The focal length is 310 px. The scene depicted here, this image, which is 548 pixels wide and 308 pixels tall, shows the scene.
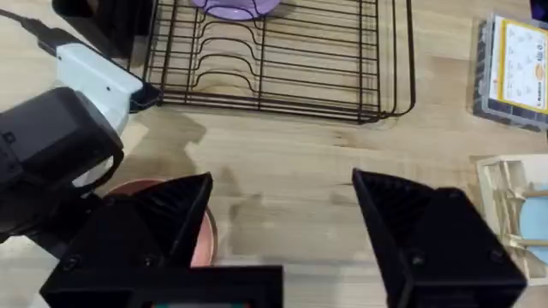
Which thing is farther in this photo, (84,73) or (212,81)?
(212,81)

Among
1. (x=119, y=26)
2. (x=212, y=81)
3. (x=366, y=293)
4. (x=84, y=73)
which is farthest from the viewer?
(x=212, y=81)

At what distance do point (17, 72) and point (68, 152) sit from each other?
1.173ft

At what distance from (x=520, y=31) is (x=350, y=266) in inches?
19.41

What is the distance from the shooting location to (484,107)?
503mm

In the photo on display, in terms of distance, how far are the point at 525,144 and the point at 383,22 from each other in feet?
1.04

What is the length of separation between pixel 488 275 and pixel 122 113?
0.29 meters

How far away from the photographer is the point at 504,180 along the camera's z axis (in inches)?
18.44

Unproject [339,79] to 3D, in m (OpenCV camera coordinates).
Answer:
(0.102, -0.116, 0.517)

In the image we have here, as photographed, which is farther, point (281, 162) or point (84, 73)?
point (281, 162)

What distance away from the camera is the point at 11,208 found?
219mm

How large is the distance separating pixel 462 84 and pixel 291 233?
391 mm

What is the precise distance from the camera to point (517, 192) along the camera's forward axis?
447 mm

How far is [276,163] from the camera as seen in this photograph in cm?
47.4

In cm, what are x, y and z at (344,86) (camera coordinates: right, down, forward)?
(11.0, -10.3, 51.3)

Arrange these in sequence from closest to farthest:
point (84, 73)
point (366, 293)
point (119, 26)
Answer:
point (84, 73) → point (119, 26) → point (366, 293)

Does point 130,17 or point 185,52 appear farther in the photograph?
point 185,52

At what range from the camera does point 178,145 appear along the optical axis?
465 millimetres

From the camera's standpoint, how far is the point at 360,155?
1.612 ft

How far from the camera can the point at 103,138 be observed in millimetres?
234

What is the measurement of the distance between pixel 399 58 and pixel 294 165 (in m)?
0.27

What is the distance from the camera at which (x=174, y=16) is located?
1.657 ft

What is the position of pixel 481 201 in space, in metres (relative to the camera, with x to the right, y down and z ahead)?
(0.324, 0.083, 0.496)
